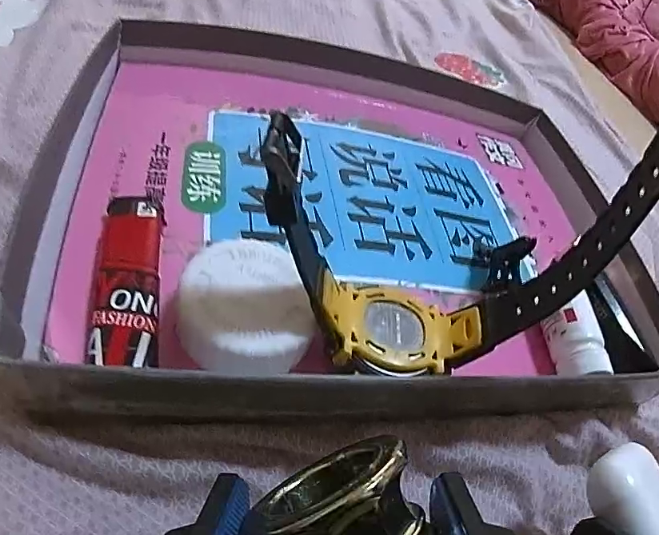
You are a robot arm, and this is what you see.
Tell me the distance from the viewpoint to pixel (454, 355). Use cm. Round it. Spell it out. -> Seventeen centimetres.
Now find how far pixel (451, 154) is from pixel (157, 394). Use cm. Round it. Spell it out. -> Twenty-four centimetres.
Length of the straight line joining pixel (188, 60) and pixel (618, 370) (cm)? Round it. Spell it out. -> Twenty-nine centimetres.
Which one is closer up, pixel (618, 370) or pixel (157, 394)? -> Pixel (157, 394).
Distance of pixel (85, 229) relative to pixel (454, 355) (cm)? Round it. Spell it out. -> Fifteen centimetres.
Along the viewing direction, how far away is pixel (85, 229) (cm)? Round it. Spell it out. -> Eighteen centimetres.
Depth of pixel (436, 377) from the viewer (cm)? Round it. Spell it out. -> Fourteen centimetres.
